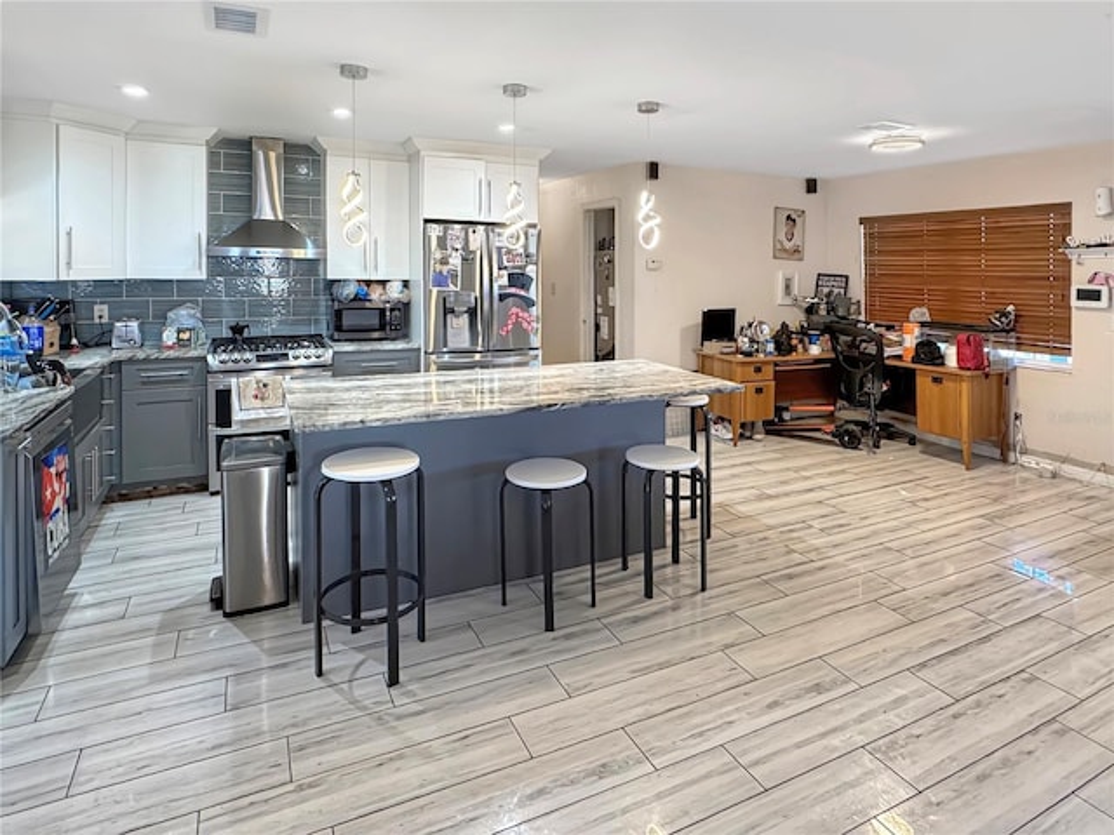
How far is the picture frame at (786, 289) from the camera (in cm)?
723.8
